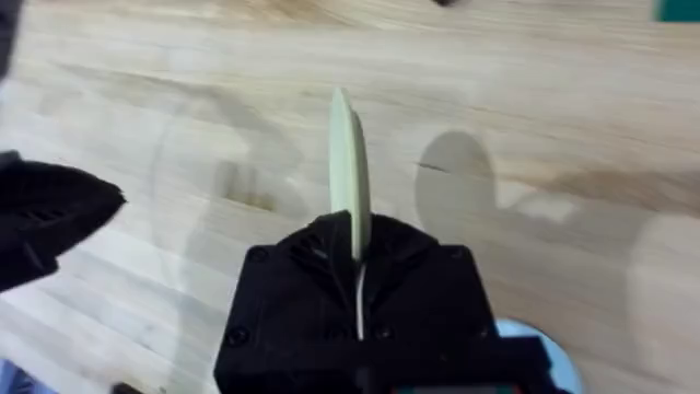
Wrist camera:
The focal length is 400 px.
which one is more distant the spot at (x=627, y=333) or the spot at (x=263, y=229)
the spot at (x=263, y=229)
How much further away from here is the spot at (x=290, y=93) than the spot at (x=583, y=359)? [m] A rough figure will do.
The spot at (x=290, y=93) is 0.13 m farther back.
What is the Euclidean distance between the spot at (x=263, y=229) and the spot at (x=627, y=333)? [m] A rough figure will do.
About 0.38 m apart.
Estimate, in the real 3D scene, the distance from the spot at (x=591, y=137) to the spot at (x=290, y=93). [m] A rough figure will do.
Around 0.32 m, point to point.
